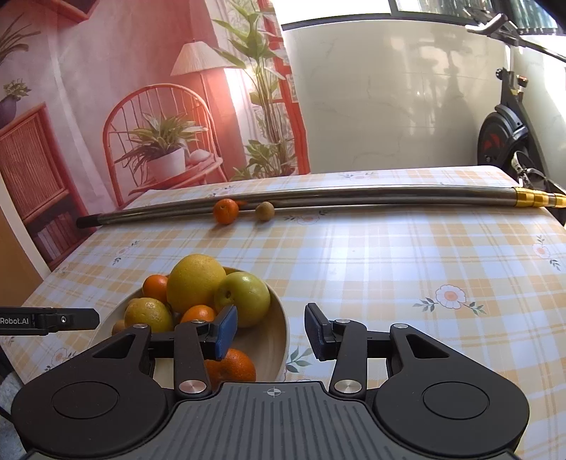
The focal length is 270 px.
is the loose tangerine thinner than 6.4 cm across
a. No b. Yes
b. Yes
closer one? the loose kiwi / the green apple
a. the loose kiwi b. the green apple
b. the green apple
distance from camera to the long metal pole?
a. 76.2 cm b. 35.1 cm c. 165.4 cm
b. 35.1 cm
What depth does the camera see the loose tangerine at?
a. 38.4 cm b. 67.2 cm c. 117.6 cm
a. 38.4 cm
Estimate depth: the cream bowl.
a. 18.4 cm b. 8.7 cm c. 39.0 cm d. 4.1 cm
a. 18.4 cm
